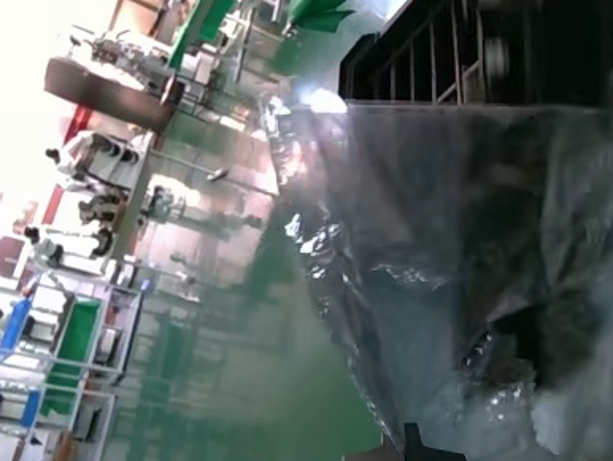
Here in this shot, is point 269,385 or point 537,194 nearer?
point 537,194

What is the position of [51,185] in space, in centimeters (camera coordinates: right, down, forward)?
(-282.9, -51.1, 729.5)

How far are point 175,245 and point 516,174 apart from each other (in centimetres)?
588.4

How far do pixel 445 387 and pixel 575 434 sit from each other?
42mm

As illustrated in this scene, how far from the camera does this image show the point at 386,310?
16.2 centimetres

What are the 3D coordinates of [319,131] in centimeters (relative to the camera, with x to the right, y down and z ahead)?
(0.4, -2.7, 17.0)

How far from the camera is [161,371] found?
5.14m

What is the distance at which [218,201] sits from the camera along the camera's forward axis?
5.06 meters

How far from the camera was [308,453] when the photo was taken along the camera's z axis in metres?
2.53

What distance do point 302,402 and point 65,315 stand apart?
3.98 m

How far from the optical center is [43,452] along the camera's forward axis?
20.258 feet

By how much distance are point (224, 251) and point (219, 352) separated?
83.1 centimetres

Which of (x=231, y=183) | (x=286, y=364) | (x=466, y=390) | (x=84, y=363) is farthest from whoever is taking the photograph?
(x=84, y=363)

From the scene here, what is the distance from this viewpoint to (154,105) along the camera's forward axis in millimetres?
6906

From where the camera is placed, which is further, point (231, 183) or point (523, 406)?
point (231, 183)

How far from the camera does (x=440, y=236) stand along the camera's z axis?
166 mm

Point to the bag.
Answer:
(501, 267)

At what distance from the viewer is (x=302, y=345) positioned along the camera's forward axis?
9.610 feet
